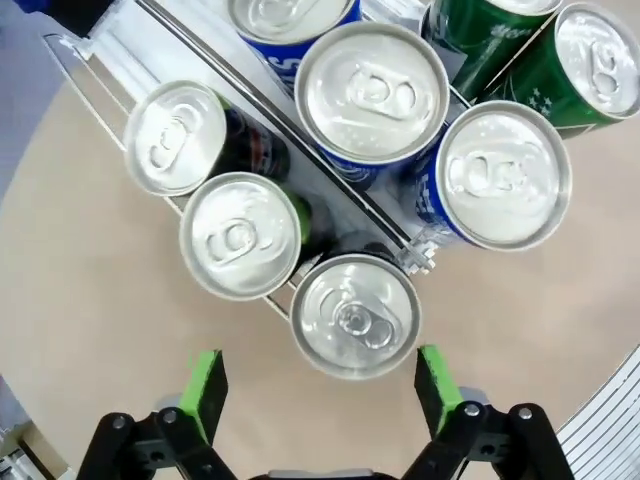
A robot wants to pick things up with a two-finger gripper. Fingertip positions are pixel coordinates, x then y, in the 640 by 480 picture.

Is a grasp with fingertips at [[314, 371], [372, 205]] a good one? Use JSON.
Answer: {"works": true}

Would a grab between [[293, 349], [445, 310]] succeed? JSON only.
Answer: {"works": true}

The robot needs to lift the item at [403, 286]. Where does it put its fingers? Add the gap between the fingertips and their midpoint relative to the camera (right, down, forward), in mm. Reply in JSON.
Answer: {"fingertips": [[287, 318], [429, 318]], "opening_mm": 69, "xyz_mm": [17, 36, 168]}

